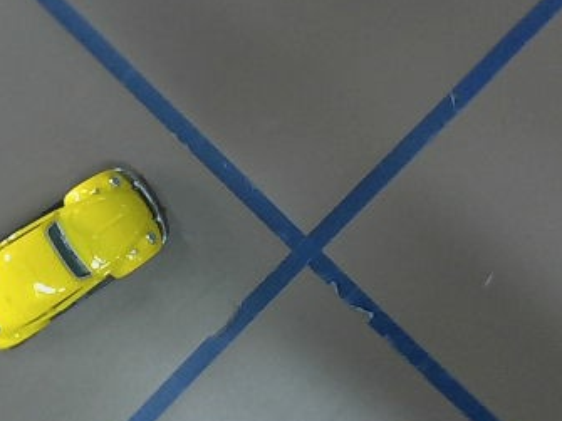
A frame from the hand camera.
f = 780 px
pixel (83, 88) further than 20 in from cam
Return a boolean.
false
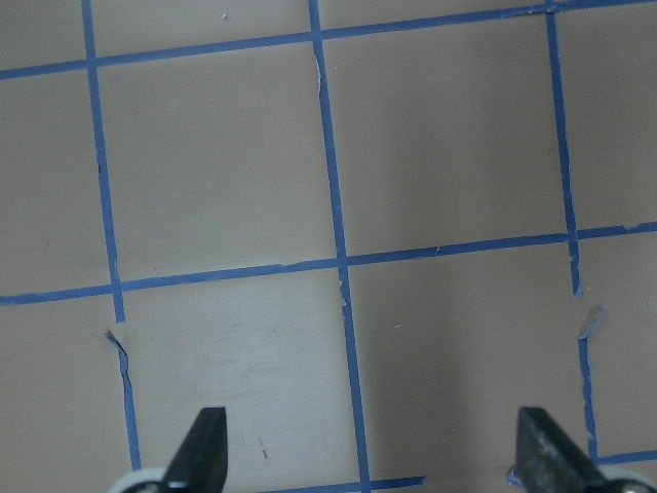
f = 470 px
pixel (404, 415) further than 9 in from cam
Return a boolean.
true
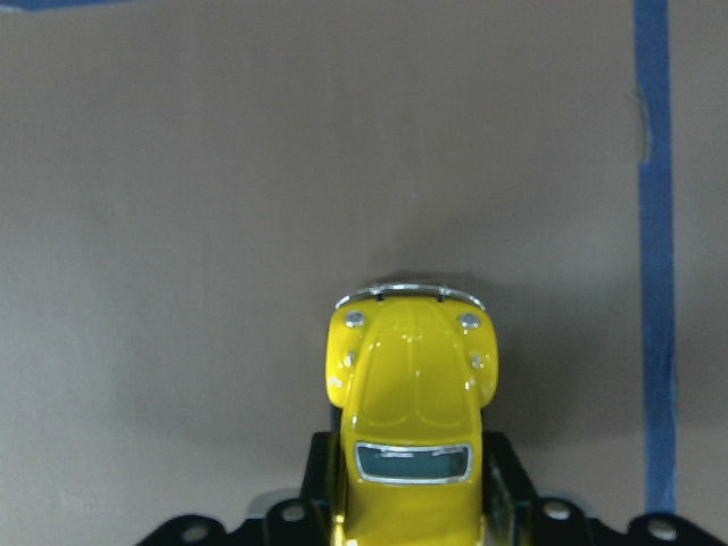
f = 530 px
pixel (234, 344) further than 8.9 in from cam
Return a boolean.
false
